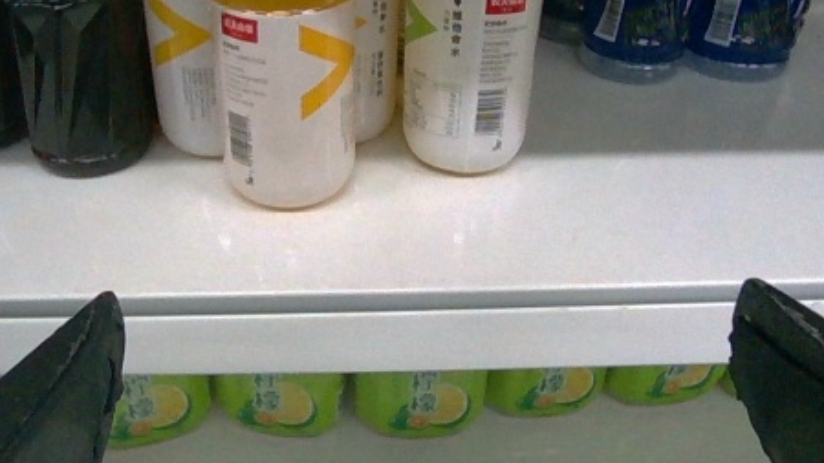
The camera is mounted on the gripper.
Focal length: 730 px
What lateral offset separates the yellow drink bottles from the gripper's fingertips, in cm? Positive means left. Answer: 4
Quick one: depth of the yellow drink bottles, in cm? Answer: 30
